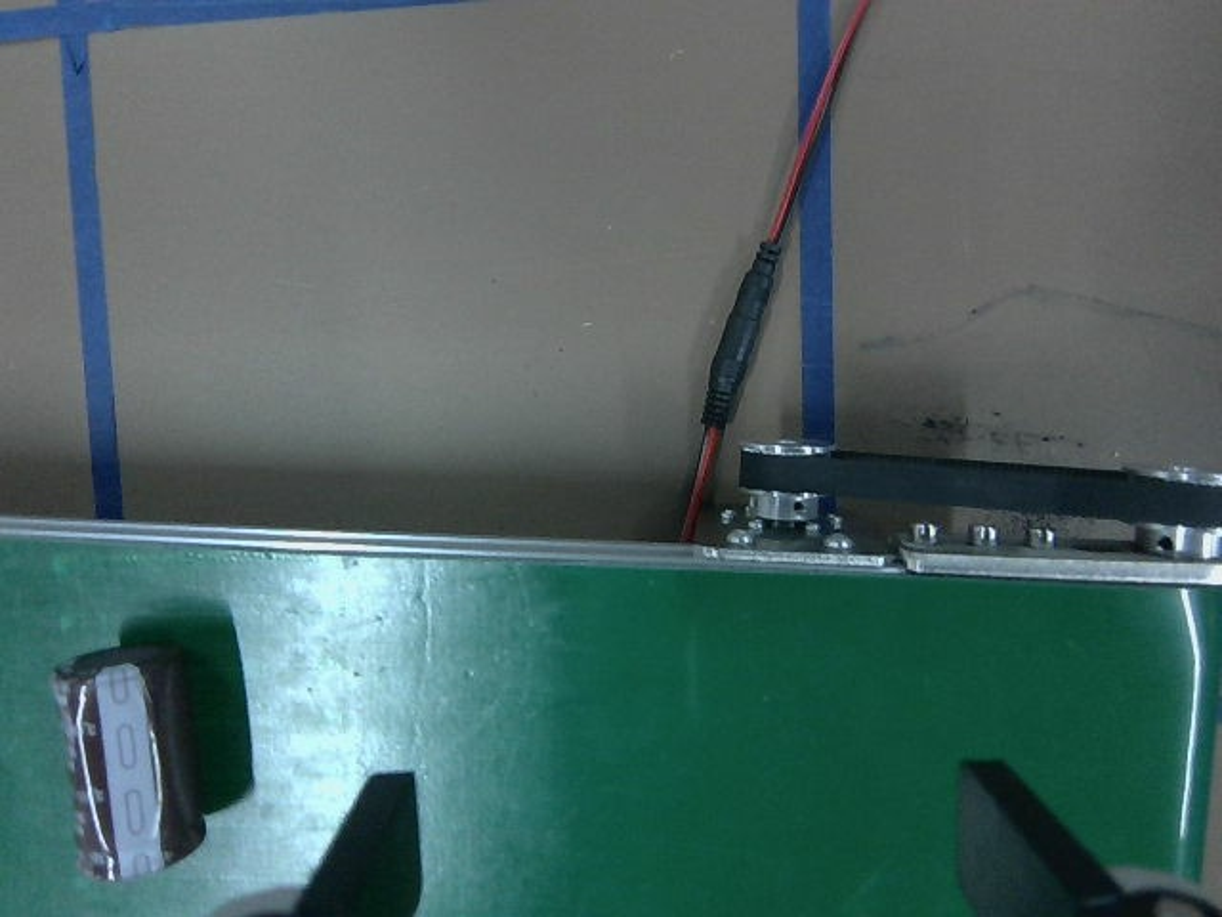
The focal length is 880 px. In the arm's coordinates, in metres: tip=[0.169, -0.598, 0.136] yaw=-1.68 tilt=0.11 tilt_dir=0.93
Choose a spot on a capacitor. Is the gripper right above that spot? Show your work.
Capacitor: pixel (121, 698)
Going straight down, the gripper lands at: (688, 676)
Offset right in the image ≈ -0.150 m
Offset up in the image ≈ -0.006 m
Image right, in the arm's axes = (cos(yaw), sin(yaw)) = (cos(-1.68), sin(-1.68)) = (-0.109, -0.994)
Image up, in the arm's axes = (-sin(yaw), cos(yaw)) = (0.994, -0.109)
Move = offset right × image right + offset up × image up = -0.150 × (-0.109, -0.994) + (-0.006) × (0.994, -0.109) = (0.010, 0.150) m
Target = tip + move = (0.169, -0.598) + (0.010, 0.150) = (0.179, -0.448) m
Distance to move = √(0.010² + 0.150²) = 0.150 m
Lined up (within 0.02 m)? 0.150 ≥ 0.02, so no
